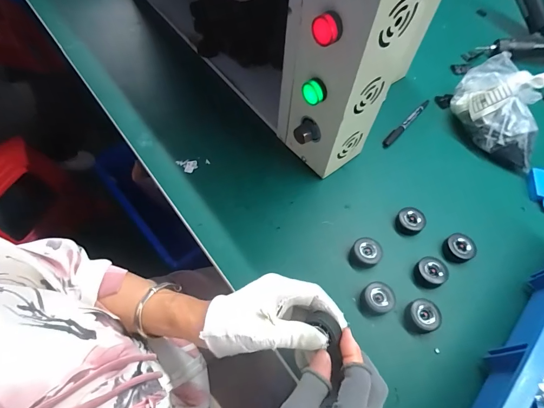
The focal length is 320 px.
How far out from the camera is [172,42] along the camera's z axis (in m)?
0.608

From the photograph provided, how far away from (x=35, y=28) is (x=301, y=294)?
121.8cm

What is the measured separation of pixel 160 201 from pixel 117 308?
778 millimetres

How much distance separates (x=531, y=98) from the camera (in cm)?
49.0

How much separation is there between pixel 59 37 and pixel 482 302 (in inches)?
31.92

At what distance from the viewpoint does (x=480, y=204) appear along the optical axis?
48.0cm

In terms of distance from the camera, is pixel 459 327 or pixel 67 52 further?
pixel 67 52

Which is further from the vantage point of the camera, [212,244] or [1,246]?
[212,244]

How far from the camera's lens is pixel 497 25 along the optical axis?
738 millimetres

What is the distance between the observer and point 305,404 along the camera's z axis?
283 mm

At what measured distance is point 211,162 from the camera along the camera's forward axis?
49.7 centimetres

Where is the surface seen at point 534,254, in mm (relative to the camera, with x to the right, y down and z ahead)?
(357, 69, 439)

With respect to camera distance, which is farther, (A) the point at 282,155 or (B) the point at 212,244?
(A) the point at 282,155

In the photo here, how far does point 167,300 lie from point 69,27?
1.913 ft

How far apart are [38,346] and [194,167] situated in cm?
29.6

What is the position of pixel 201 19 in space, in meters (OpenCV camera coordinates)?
(-0.131, -0.342, 0.597)

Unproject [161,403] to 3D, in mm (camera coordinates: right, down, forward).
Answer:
(-107, 193, 312)

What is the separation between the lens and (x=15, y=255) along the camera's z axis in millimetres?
302

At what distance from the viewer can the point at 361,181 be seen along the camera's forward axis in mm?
485

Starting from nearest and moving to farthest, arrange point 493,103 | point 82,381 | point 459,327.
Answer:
point 82,381
point 459,327
point 493,103

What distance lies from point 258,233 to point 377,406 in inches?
9.36

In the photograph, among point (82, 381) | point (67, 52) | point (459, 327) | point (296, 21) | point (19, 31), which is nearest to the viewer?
point (82, 381)

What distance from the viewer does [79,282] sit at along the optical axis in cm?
36.6
